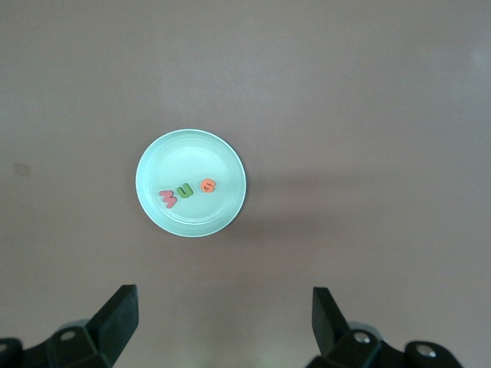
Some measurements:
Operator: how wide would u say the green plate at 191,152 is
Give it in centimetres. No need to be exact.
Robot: 20
